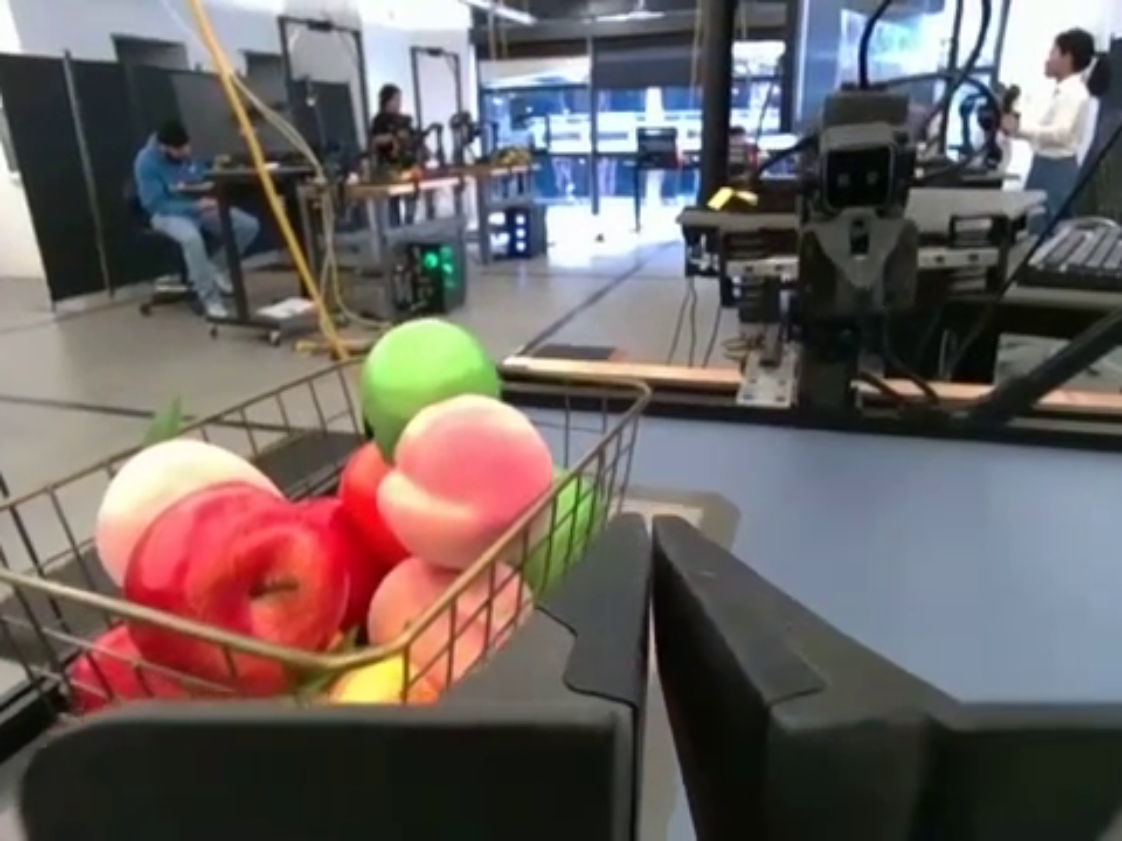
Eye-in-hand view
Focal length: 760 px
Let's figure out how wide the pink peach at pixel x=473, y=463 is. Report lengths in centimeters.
Close to 7.4 centimeters.
